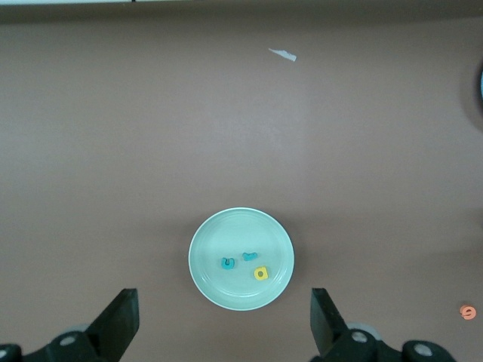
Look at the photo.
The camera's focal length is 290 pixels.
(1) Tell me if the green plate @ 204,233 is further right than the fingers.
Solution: no
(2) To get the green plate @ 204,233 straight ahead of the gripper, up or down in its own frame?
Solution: down
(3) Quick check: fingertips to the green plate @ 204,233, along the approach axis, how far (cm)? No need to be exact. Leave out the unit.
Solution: 39
